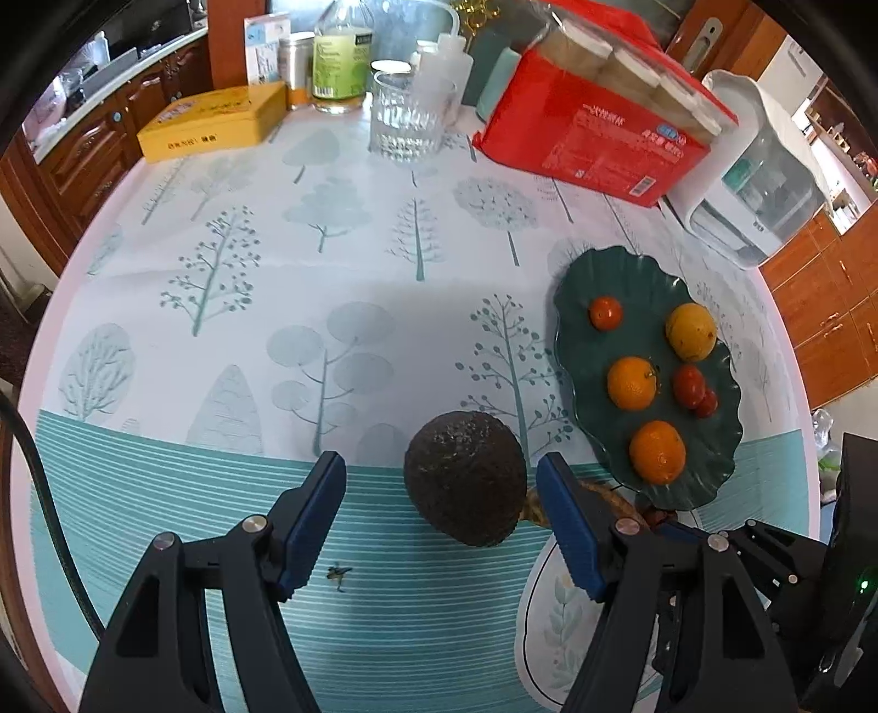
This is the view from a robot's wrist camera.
### If the red package were put where the dark avocado is and the dark avocado where the red package is, would the dark avocado be moving toward the camera?
no

### In a list sorted by decreasing x-coordinate, would an object exactly at the image centre come before or after the red package?
after

### Ranked by vertical place in the image, with rank 1 nearest the top edge, which of the red package or the dark avocado has the higher-numbered rank?
the dark avocado

### If the frame stays fixed, which way must the picture move to put the red package in the centre, right or left?
left

### A helper must lay a rope straight from the camera to one object. Which requires the shortest rope, the red package or the dark avocado?
the dark avocado

